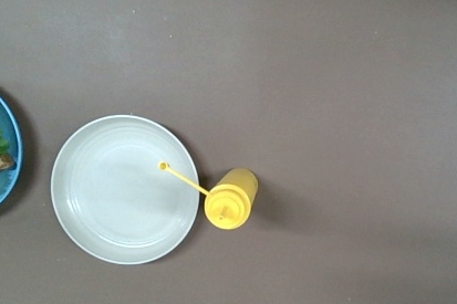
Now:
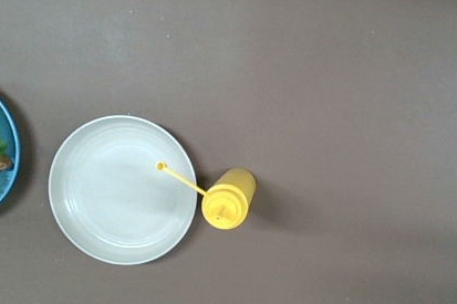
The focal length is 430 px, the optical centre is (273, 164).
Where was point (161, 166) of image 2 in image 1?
[163, 166]
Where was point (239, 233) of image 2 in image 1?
[242, 233]
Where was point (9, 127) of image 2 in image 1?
[12, 126]
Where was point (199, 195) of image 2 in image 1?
[202, 194]
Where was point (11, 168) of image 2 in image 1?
[14, 167]
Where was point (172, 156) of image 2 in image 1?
[174, 156]
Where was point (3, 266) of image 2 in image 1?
[5, 266]
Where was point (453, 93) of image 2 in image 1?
[455, 93]
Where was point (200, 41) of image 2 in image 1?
[203, 41]
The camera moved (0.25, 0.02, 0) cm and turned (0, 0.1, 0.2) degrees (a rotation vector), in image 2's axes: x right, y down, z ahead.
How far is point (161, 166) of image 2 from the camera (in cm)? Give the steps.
Match in image 1: (163, 166)
Lens distortion: small
Corrected for the turn = (163, 166) rotated by (0, -0.1, -0.2) degrees = (162, 166)
Parallax in x = 162 - 161 = 1 px, too small to triangulate
Depth by eye ≈ 50.4 cm
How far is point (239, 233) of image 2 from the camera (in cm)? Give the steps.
Match in image 1: (242, 233)
Lens distortion: small
Corrected for the turn = (242, 233) rotated by (0, -0.1, -0.2) degrees = (241, 233)
Parallax in x = 241 - 239 = 2 px, too small to triangulate
Depth by eye ≈ 58.6 cm
